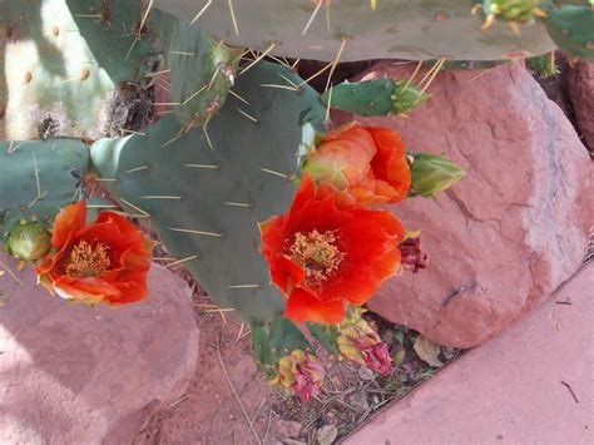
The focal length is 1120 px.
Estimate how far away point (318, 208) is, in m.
0.536
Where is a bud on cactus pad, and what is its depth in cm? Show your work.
Pixel: (375, 97)
Edge pixels: (321, 98), (429, 95)
Size in pixels = √((429 - 321)² + (98 - 95)²) = 108 px
Real size ≈ 6.3 cm
Depth = focal length · real size / size in pixels = 1120 · 6.3 / 108 = 65.3 cm
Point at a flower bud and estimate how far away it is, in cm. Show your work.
Pixel: (432, 174)
Edge pixels: (412, 177), (465, 172)
Size in pixels = √((465 - 412)² + (177 - 172)²) = 53 px
Real size ≈ 2.8 cm
Depth = focal length · real size / size in pixels = 1120 · 2.8 / 53 = 59.2 cm
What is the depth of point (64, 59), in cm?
84.6
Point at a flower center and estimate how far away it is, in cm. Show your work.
Pixel: (316, 253)
Edge pixels: (295, 240), (337, 267)
Size in pixels = √((337 - 295)² + (267 - 240)²) = 50 px
Real size ≈ 2.5 cm
Depth = focal length · real size / size in pixels = 1120 · 2.5 / 50 = 56.0 cm
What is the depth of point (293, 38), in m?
0.583
